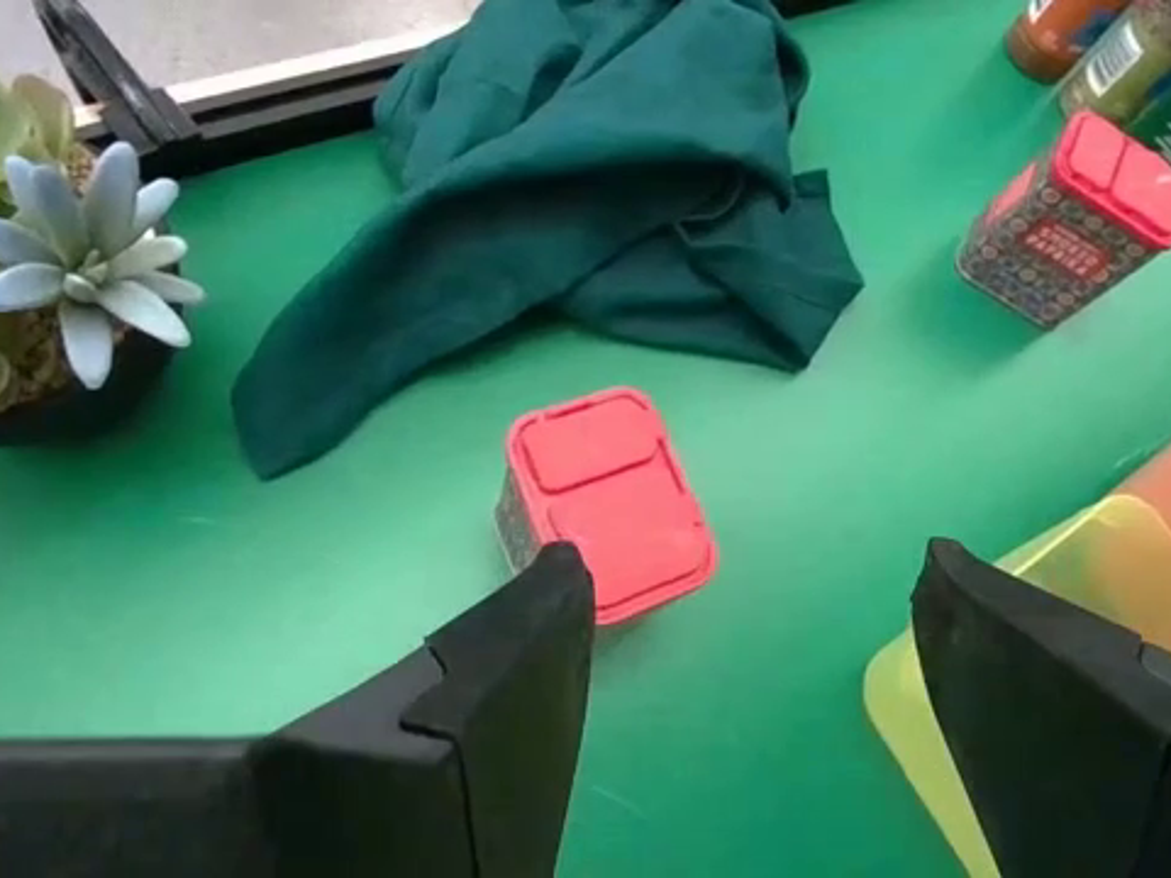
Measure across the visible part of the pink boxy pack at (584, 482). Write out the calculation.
Real span ≈ 6.9 cm
Opposite edges: (554, 405), (638, 616)
Apparent span = sqrt((638 - 554)^2 + (616 - 405)^2) = 227 px
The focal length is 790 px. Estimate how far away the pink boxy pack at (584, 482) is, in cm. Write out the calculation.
Distance = focal length * real span / apparent span = 790 * 6.9 / 227 = 24.0 cm
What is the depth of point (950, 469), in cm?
37.3
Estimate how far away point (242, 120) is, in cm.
32.0
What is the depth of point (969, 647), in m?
0.087
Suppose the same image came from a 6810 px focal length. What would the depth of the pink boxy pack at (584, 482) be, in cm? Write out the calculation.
Distance = focal length * real span / apparent span = 6810 * 6.9 / 227 = 207.0 cm
